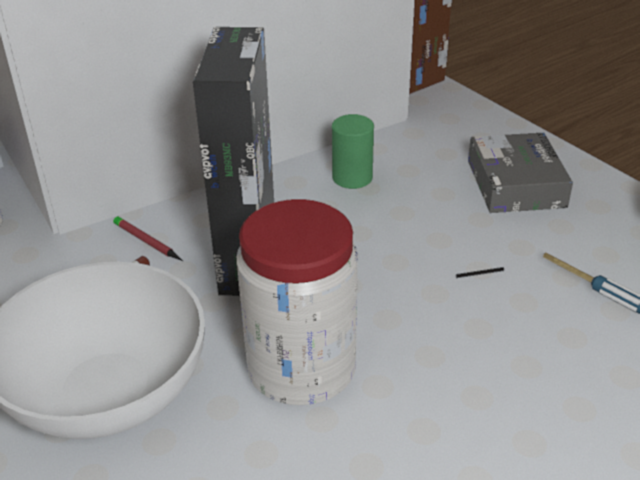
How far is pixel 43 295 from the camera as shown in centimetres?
60.4

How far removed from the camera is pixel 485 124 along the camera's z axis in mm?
862

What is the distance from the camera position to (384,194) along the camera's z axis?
2.521ft

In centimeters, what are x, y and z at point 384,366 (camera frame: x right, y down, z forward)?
(4.6, 9.0, 60.3)

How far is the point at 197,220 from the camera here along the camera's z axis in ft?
2.433

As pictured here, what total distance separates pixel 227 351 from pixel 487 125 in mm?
393

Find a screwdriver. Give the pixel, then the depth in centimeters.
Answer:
[604, 286], 64.9 centimeters

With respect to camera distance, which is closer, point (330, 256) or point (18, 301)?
point (330, 256)

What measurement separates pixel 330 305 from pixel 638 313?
0.854 feet

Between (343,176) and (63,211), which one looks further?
(343,176)

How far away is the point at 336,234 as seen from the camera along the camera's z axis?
0.521m

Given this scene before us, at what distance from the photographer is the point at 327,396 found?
57.0cm

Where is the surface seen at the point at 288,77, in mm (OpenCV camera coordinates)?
(-28, -146, 765)

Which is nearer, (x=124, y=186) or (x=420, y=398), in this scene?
(x=420, y=398)

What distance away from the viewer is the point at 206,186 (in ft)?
1.967

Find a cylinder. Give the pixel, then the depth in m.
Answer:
(352, 151), 0.750 m

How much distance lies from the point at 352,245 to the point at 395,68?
350 millimetres

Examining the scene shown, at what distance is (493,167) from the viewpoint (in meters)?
0.749

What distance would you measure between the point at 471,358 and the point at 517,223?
0.170 m
